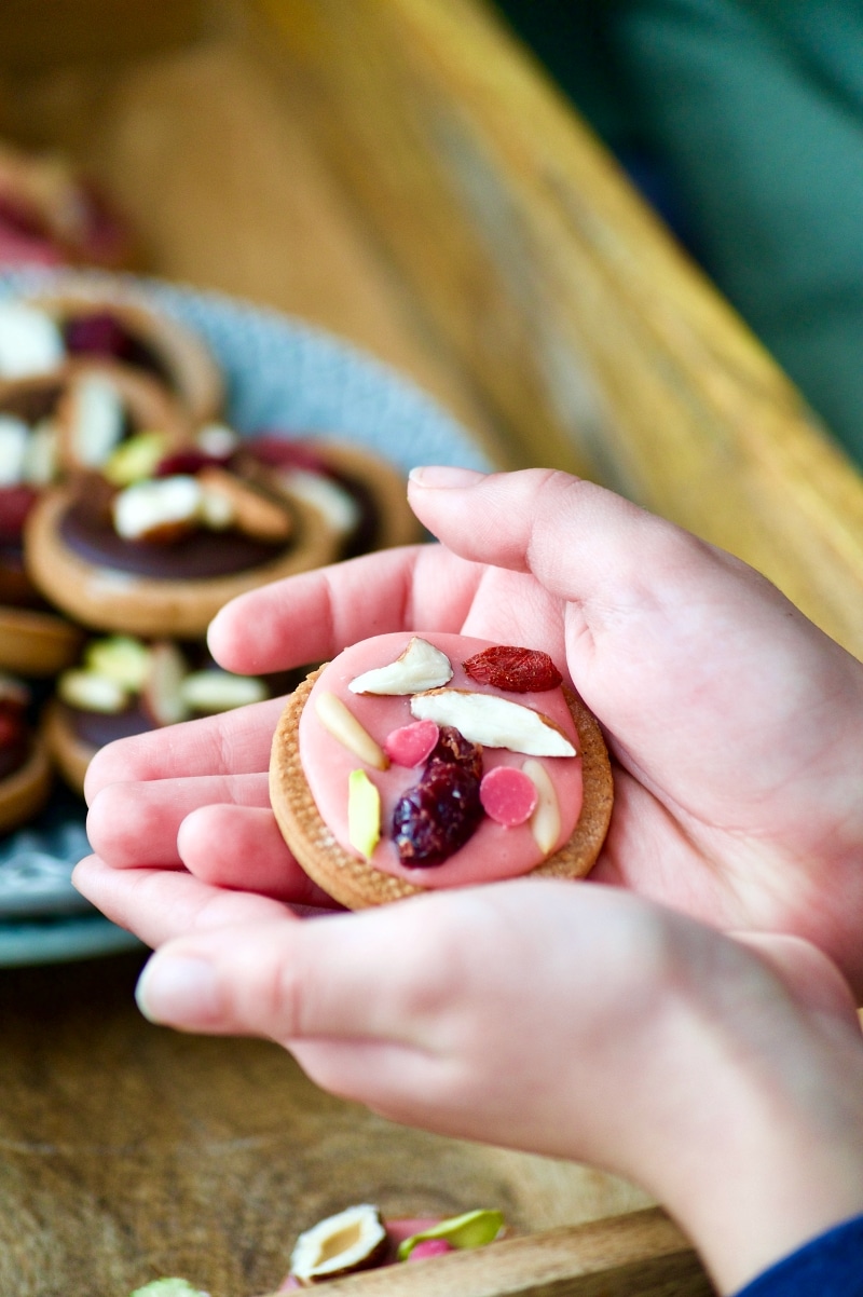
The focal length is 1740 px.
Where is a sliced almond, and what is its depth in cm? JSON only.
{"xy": [493, 721], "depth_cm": 27.7}
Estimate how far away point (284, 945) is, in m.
0.224
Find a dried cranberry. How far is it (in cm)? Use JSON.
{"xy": [437, 815], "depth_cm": 26.1}
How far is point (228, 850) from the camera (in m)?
0.261
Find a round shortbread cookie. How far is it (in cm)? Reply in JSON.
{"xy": [392, 887], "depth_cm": 26.1}
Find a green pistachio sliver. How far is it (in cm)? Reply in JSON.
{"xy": [459, 1231], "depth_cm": 28.9}
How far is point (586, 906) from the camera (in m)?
0.233
